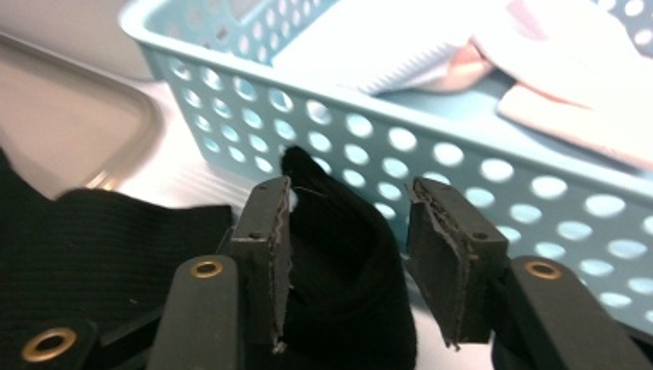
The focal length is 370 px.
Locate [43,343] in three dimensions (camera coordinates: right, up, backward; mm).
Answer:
(-42, -24, -54)

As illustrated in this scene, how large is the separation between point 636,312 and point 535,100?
12.5 centimetres

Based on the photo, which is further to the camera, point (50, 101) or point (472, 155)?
point (50, 101)

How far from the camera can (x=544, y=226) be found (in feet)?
0.409

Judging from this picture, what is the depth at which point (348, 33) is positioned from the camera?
0.213 m

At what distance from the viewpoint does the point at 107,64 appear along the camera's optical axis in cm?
23.6

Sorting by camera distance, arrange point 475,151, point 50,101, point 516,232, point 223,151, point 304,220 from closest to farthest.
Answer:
point 475,151 < point 516,232 < point 304,220 < point 223,151 < point 50,101

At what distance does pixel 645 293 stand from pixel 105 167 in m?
0.244

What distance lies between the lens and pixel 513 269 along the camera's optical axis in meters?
0.068

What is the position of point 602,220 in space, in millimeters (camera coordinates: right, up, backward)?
(82, -10, -111)

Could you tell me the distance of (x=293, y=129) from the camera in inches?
5.63

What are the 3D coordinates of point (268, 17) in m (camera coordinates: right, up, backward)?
(-0.035, 0.099, -0.220)

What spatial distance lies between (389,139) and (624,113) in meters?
0.160

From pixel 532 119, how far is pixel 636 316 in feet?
0.371

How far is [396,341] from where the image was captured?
0.117 m

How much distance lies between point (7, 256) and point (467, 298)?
0.609 ft

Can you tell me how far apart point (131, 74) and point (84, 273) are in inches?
5.61

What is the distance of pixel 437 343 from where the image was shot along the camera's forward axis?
150 mm

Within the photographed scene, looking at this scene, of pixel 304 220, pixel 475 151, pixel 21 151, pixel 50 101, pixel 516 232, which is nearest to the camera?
pixel 475 151

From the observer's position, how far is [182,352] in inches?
2.00

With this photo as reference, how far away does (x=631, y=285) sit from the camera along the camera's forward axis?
0.421ft

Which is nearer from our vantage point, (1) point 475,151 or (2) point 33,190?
(1) point 475,151

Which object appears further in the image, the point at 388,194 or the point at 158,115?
the point at 158,115
